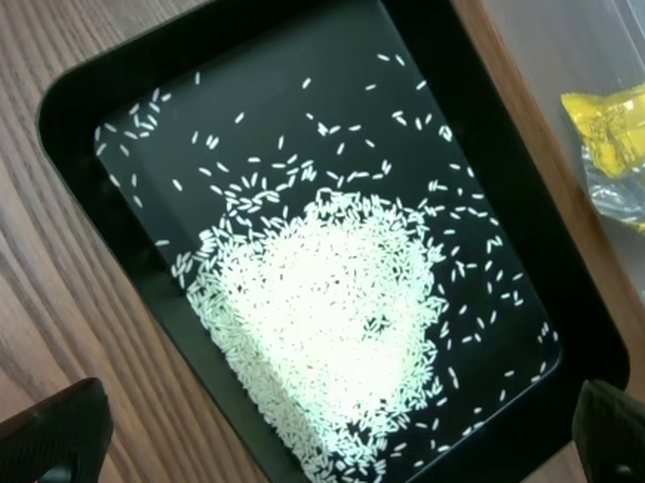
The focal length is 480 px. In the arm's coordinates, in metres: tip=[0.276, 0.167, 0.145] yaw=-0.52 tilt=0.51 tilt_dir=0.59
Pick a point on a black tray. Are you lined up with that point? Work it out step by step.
Black tray: at (212, 34)
Going straight down, the gripper lands at: (271, 299)
Error right in the picture ≈ -0.030 m
Error up in the picture ≈ 0.125 m
Picture right, in the arm's axes = (cos(yaw), sin(yaw)) = (cos(-0.52), sin(-0.52)) = (0.868, -0.497)
Picture up, in the arm's axes = (-sin(yaw), cos(yaw)) = (0.497, 0.868)
Move = error right * picture right + error up * picture up = -0.030 * (0.868, -0.497) + 0.125 * (0.497, 0.868) = (0.036, 0.123) m
Target = tip + move = (0.276, 0.167) + (0.036, 0.123) = (0.312, 0.290) m
Length of the move = sqrt(0.036^2 + 0.123^2) = 0.128 m
Lined up (within 0.02 m)? 0.128 >= 0.02, so no
